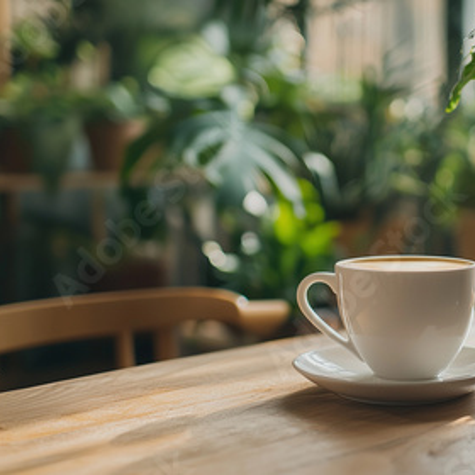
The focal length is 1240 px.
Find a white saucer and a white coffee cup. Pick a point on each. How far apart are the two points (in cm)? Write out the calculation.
White saucer: pixel (397, 391), depth ≈ 86.7 cm
White coffee cup: pixel (399, 311), depth ≈ 87.8 cm
Gap across the image ≈ 5.5 cm
Depth gap = 87.8 - 86.7 = 1.1 cm
Distance = sqrt(gap across the image^2 + depth gap^2) = sqrt(5.5^2 + 1.1^2) = 5.6 cm
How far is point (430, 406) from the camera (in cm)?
88.7
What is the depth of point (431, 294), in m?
0.878
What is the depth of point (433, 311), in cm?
88.1
